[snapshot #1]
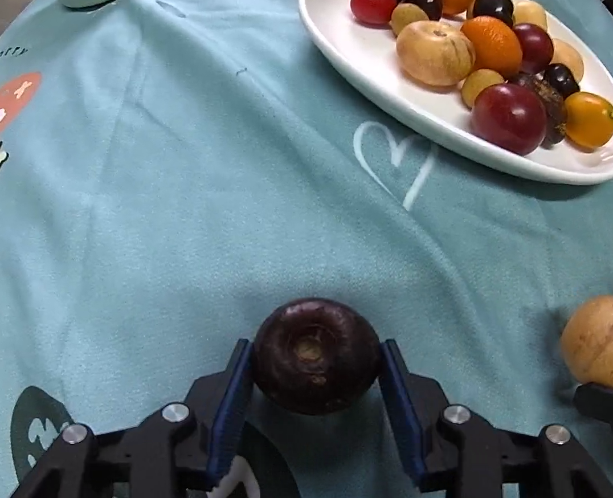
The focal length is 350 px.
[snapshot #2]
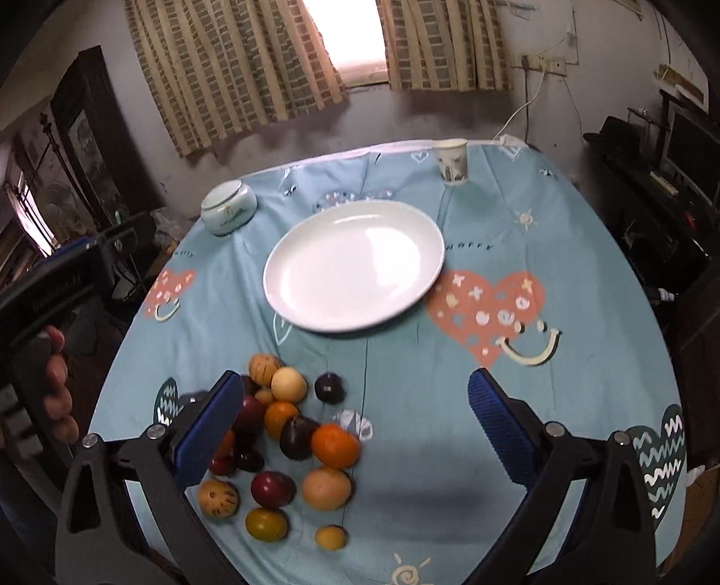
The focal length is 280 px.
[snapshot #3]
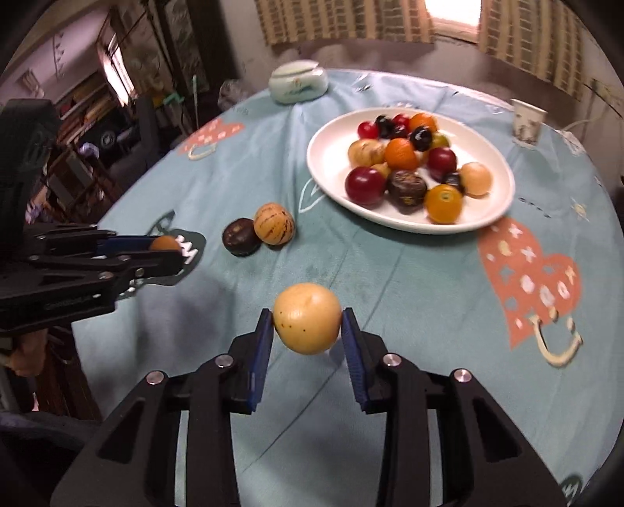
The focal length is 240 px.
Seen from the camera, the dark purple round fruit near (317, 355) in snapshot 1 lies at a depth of 10.5 cm.
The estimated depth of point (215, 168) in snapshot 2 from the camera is 121.0 cm.
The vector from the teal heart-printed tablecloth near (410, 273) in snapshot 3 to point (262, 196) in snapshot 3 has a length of 19.3 cm.
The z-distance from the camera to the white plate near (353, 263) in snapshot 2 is 39.7 cm.
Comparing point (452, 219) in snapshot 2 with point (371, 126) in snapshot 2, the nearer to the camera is point (452, 219) in snapshot 2.
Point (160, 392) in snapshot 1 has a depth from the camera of 12.0 cm.
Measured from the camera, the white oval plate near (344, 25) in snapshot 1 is 19.9 cm away.
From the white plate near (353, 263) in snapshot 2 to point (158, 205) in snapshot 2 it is 162.4 cm.
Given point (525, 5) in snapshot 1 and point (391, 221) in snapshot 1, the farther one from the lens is point (525, 5) in snapshot 1.
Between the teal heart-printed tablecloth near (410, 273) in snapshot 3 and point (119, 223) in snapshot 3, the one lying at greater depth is point (119, 223) in snapshot 3.
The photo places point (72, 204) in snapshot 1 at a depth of 15.1 cm.
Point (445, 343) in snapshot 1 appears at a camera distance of 13.2 cm.
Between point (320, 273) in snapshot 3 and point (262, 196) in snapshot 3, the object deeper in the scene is point (262, 196) in snapshot 3.
